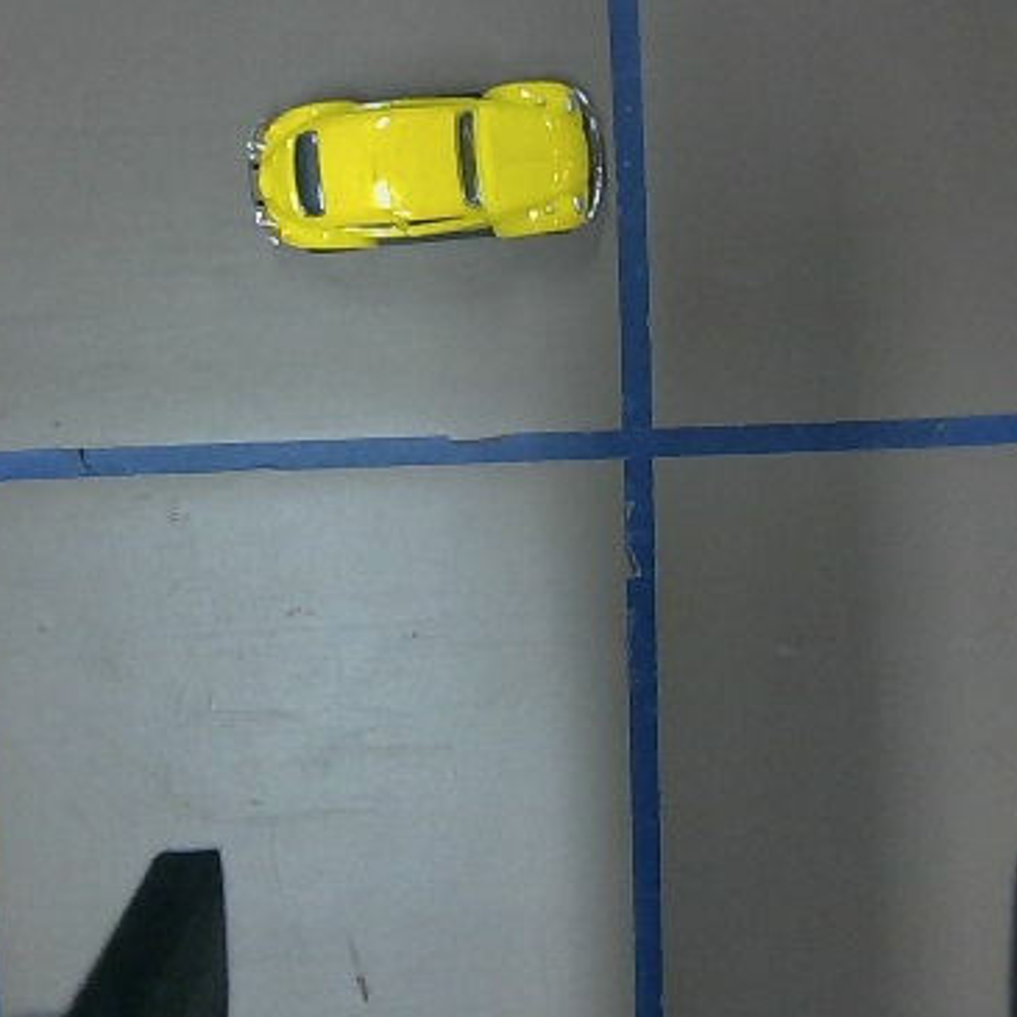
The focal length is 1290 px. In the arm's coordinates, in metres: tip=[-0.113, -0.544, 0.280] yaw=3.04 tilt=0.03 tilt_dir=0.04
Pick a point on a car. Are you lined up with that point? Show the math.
Car: pixel (505, 162)
Where the gripper would land: (570, 494)
Gap right in the image ≈ -0.019 m
Gap up in the image ≈ 0.111 m
Image right, in the arm's axes = (cos(yaw), sin(yaw)) = (cos(3.04), sin(3.04)) = (-0.995, 0.101)
Image up, in the arm's axes = (-sin(yaw), cos(yaw)) = (-0.101, -0.995)
Move = gap right × image right + gap up × image up = -0.019 × (-0.995, 0.101) + 0.111 × (-0.101, -0.995) = (0.008, -0.112) m
Target = tip + move = (-0.113, -0.544) + (0.008, -0.112) = (-0.105, -0.656) m
Length of the move = √(0.008² + (-0.112)²) = 0.112 m
Lined up (within 0.02 m)? 0.112 ≥ 0.02, so no
